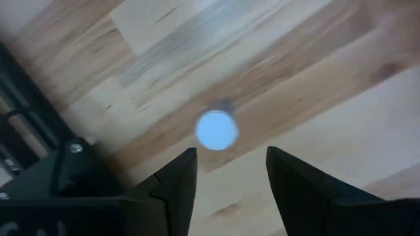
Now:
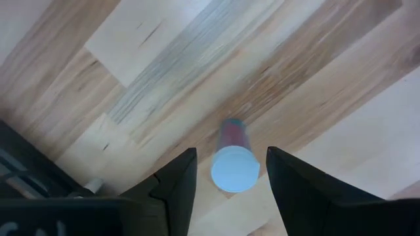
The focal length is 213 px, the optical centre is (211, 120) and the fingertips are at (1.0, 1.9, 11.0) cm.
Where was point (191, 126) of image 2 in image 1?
[186, 100]
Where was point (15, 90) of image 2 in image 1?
[40, 42]
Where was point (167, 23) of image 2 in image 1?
[182, 8]
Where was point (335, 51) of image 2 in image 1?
[316, 57]
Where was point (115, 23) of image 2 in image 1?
out of view
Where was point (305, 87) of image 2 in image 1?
[288, 83]
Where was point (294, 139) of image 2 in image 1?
[274, 127]
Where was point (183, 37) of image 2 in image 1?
[193, 22]
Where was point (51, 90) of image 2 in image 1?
[71, 48]
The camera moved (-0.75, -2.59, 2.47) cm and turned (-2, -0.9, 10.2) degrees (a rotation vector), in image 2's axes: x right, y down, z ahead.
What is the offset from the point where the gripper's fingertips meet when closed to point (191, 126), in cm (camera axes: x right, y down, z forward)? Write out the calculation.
Same point in image 1: (186, 100)
Lens distortion: small
Corrected for the turn = (186, 100) rotated by (2, 0.9, -10.2) degrees = (185, 97)
Shift in y = 97 - 126 = -29 px
Pixels from centre = 97 - 120 = -23 px
Depth = (focal length · move down - pixels from centre · move ahead) / shift = (213 · (-2.59) - (-23) · 2.47) / (-29) = (-551.67 - (-56.81)) / (-29) = -494.86 / (-29) = 17.1 cm
Right of the camera = (x - centre x) · depth / focal length = (191 - 211) · 17.1 / 213 = -1.6 cm
Down from the camera = (y - centre y) · depth / focal length = (126 - 120) · 17.1 / 213 = 0.5 cm
From the fingertips = (right, down, depth) - fingertips = (-1.6, 0.5, 17.1) - (1.0, 1.9, 11.0) = (-2.6, -1.4, 6.1) cm
Between the fingers? no
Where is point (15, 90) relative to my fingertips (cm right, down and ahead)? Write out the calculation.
Same point in image 1: (40, 42)
Lens distortion: small
Corrected for the turn = (40, 42) rotated by (2, 0.9, -10.2) degrees = (32, 66)
Shift in y = 66 - 90 = -24 px
Pixels from centre = 66 - 120 = -54 px
Depth = (focal length · move down - pixels from centre · move ahead) / shift = (213 · (-2.59) - (-54) · 2.47) / (-24) = (-551.67 - (-133.38)) / (-24) = -418.29 / (-24) = 17.4 cm
Right of the camera ≈ -16.3 cm
Down from the camera ≈ -2.5 cm
From the fingertips = (right, down, depth) - fingertips = (-16.3, -2.5, 17.4) - (1.0, 1.9, 11.0) = (-17.3, -4.4, 6.4) cm
Between the fingers? no
